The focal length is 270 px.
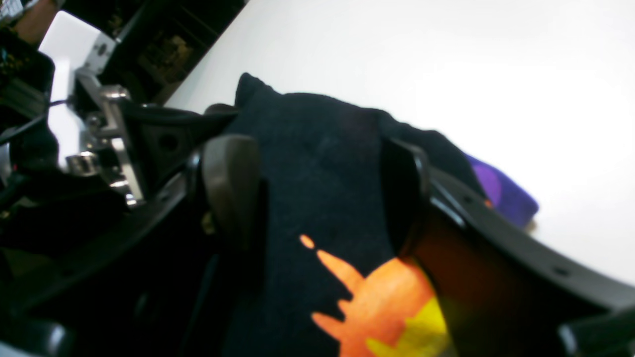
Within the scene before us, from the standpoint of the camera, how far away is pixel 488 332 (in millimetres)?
63

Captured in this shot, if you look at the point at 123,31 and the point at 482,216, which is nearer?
the point at 482,216

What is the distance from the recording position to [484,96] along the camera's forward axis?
141 mm

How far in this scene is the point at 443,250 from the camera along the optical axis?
2.97 inches

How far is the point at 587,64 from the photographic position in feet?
0.390

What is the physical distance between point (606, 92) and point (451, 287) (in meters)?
0.112

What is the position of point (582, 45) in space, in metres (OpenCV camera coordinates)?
(0.122, -0.062, 0.123)

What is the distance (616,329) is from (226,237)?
8.8 centimetres

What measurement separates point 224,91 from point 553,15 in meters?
0.318

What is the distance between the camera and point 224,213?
8.3cm

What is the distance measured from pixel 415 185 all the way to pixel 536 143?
7.8cm

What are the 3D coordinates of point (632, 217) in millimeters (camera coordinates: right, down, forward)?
(109, 14, 92)

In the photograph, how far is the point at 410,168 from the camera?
8.4 centimetres

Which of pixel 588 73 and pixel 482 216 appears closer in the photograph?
pixel 482 216

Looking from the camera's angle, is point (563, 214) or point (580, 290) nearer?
point (580, 290)

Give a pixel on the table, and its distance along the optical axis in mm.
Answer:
(496, 74), 143 mm

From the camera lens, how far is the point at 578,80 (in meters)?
0.119

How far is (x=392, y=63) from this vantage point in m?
0.190

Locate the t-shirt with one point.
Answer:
(318,148)
